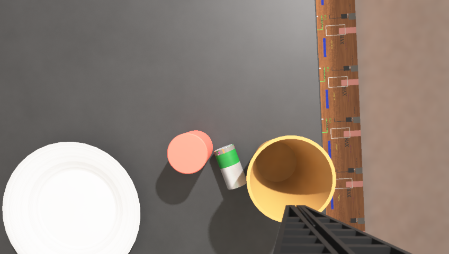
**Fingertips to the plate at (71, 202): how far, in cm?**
32.8 cm

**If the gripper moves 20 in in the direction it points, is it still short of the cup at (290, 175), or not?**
no

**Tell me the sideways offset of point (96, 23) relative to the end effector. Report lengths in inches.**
8.0 in left

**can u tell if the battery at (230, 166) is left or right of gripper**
left

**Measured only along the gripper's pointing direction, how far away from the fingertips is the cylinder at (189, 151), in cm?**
15.0 cm

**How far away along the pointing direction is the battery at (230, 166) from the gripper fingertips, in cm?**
18.6 cm

